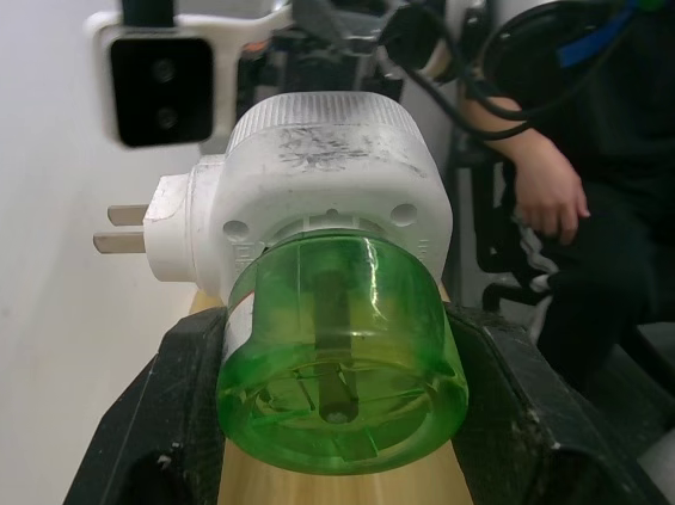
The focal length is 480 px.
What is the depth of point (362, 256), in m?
0.080
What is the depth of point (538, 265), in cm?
87.4
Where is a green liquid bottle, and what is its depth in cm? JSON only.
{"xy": [338, 411], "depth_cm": 7.9}
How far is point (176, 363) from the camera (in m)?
0.072
